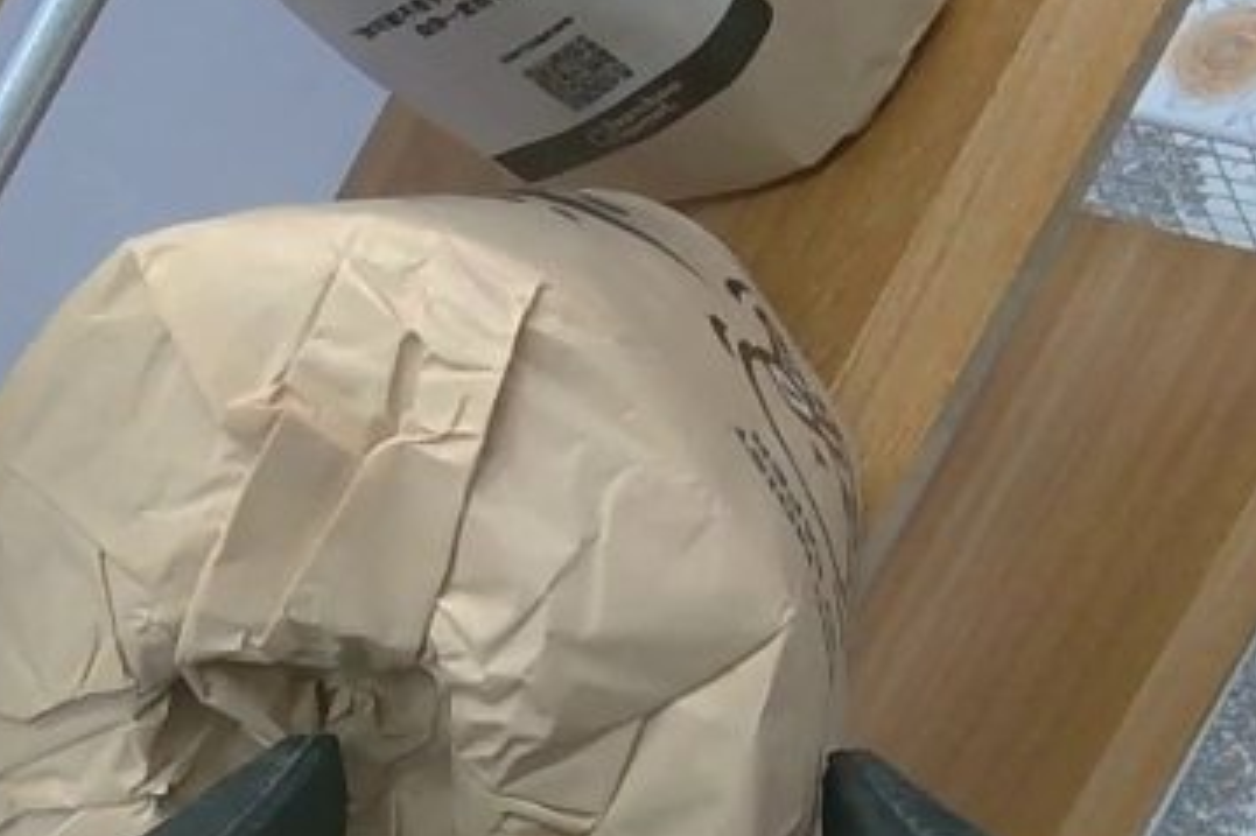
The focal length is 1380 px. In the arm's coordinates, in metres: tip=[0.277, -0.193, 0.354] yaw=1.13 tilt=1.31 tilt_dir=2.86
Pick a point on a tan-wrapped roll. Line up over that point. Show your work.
Tan-wrapped roll: pixel (467, 487)
Where the gripper would land: (579, 773)
Offset right in the image ≈ 0.012 m (measured in the arm's xy plane; from this camera angle, the point appears left of the landing spot)
Offset up in the image ≈ 0.015 m
Image right, in the arm's axes = (cos(yaw), sin(yaw)) = (cos(1.13), sin(1.13)) = (0.427, 0.904)
Image up, in the arm's axes = (-sin(yaw), cos(yaw)) = (-0.904, 0.427)
Move = offset right × image right + offset up × image up = 0.012 × (0.427, 0.904) + 0.015 × (-0.904, 0.427) = (-0.008, 0.017) m
New position = tip + move = (0.277, -0.193) + (-0.008, 0.017) = (0.269, -0.176) m
Length of the move = √((-0.008)² + 0.017²) = 0.019 m
Already lined up (within 0.02 m)? 0.019 < 0.02, so yes
